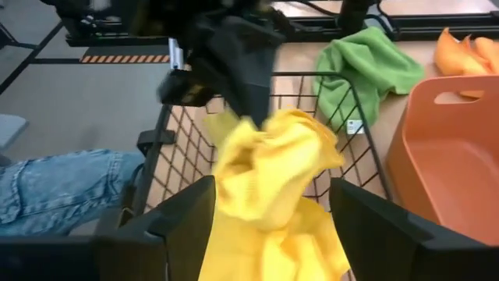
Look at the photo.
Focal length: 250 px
<question>I wonder which is closer to the gripper fingertips, the green towel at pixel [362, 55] or the orange tub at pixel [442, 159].
A: the green towel
B: the orange tub</question>
<answer>B</answer>
